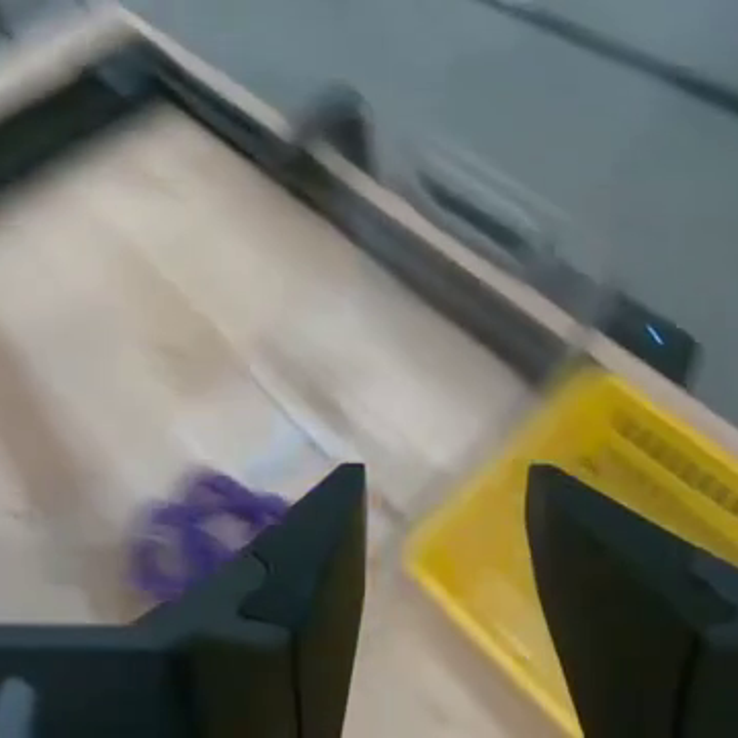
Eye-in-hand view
Q: How should I move, left or right, to get my gripper in line with the purple spring keychain at 191,534?
A: left
Q: How close are the fingertips to the yellow basket at 597,431, distance-wise (m)?
A: 0.193
Q: how about the purple spring keychain at 191,534, up or down from the gripper axis in the gripper cam?
A: down
Q: By how much should the gripper move forward to bring its tips level with the purple spring keychain at 191,534 (m)?
A: 0.151
